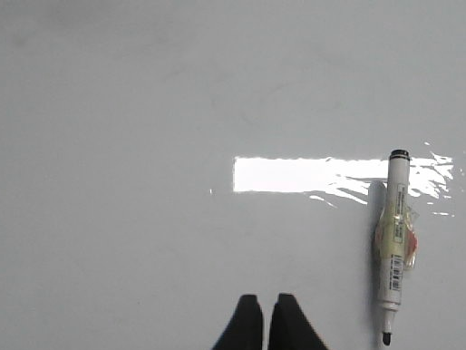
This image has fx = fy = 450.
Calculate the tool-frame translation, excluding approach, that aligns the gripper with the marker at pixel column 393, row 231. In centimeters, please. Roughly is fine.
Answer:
right by 9 / down by 6
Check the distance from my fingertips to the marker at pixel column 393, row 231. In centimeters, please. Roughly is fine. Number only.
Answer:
21
